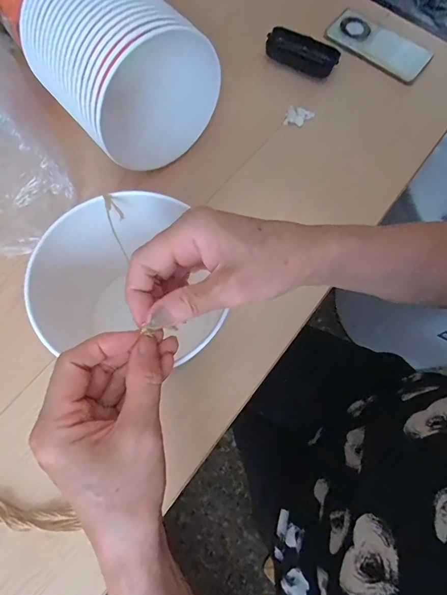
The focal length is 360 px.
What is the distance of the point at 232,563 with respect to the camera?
966 mm

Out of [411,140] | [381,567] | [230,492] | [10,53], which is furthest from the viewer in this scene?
[230,492]

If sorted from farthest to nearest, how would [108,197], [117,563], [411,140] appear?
[411,140] → [108,197] → [117,563]

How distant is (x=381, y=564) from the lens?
24.4cm

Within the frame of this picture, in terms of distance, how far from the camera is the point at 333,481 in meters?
0.422

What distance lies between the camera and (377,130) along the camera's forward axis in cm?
65.7

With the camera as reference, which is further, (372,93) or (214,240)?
(372,93)

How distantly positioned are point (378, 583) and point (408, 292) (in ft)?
0.727

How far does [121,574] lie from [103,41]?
0.470 m

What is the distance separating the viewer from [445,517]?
0.222m

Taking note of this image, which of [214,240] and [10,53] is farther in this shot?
[10,53]

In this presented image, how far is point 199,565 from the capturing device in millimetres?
974

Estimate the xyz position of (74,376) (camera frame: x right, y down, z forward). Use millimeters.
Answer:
(-90, 48, 221)

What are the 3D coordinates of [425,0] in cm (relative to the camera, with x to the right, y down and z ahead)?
(56.1, -82.6, 101.3)

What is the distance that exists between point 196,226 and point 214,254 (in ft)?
0.070

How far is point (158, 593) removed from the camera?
0.214m

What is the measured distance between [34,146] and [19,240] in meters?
0.114

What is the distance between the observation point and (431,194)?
64.3 cm

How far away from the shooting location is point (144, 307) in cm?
24.9

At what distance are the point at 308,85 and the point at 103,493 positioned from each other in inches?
24.66

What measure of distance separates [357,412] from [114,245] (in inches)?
14.48

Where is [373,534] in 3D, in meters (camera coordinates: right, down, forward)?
(0.108, 0.170, 0.262)

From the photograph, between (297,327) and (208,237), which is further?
(297,327)
